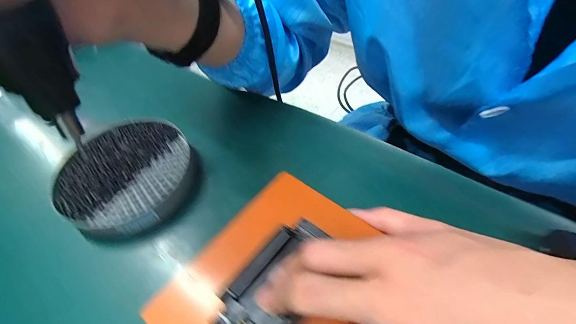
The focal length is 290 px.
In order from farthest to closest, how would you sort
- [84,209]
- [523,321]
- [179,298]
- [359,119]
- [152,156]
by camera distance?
[359,119] > [152,156] > [84,209] > [179,298] > [523,321]

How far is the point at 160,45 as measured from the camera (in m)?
0.192

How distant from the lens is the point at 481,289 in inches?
5.26

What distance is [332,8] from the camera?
0.950 feet

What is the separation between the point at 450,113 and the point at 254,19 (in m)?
0.200

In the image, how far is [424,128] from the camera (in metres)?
0.308

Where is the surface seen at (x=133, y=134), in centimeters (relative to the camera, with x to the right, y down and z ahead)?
(-14.7, -2.6, 28.2)

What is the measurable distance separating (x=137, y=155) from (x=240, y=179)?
9.7 cm

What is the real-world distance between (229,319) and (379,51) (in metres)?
0.233

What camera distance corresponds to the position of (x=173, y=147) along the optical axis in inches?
10.96

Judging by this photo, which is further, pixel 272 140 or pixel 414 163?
pixel 272 140

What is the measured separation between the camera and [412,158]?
25.9 centimetres

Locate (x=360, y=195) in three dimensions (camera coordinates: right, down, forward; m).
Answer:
(0.062, 0.028, 0.251)

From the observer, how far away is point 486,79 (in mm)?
231

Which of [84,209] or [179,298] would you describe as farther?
[84,209]

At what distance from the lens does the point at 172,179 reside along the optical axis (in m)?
0.257

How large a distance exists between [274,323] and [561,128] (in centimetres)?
24.9

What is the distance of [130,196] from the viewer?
24.6cm

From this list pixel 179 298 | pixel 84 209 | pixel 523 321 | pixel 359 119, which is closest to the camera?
pixel 523 321

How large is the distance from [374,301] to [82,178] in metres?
0.250

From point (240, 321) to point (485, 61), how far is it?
251mm

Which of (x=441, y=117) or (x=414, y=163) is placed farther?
(x=441, y=117)

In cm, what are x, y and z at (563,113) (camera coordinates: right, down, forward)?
(20.3, -3.6, 21.7)
